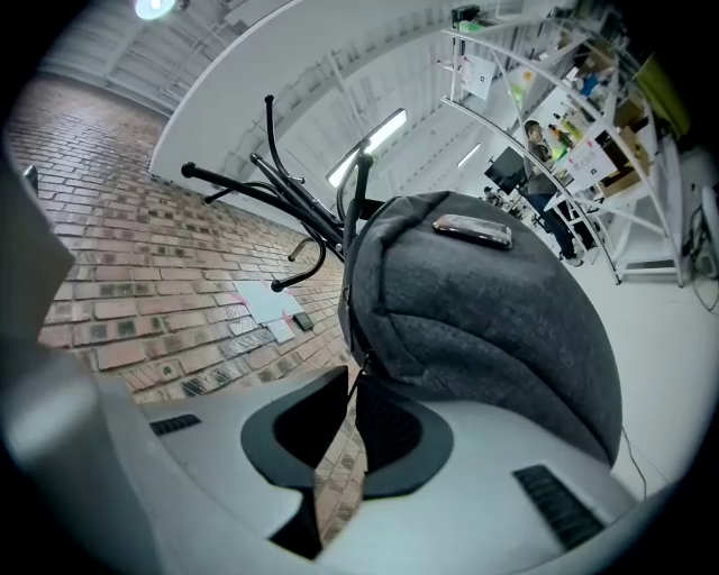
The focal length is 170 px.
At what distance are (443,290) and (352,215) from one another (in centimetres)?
14.3

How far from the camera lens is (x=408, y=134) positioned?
7.399ft

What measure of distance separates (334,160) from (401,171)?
1.84 metres

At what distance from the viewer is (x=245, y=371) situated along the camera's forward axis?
0.40 meters

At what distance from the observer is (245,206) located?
1.20 metres

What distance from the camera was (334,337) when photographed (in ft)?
2.88

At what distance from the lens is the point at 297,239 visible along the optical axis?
1587 millimetres

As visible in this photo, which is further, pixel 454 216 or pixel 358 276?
pixel 454 216

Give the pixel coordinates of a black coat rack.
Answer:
[270,181]

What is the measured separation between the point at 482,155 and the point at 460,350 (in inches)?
232.86

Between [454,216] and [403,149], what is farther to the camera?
[403,149]

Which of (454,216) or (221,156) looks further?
(221,156)

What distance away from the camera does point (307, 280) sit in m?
1.13

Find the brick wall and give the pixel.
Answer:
[123,281]

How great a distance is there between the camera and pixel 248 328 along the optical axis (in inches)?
20.48

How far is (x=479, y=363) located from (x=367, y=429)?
73 mm

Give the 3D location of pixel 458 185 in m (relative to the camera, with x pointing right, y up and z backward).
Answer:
(2.923, 2.830, -3.973)

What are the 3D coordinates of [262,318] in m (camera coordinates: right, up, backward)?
(-0.358, -0.126, -0.599)

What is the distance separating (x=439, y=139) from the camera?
285.9 cm
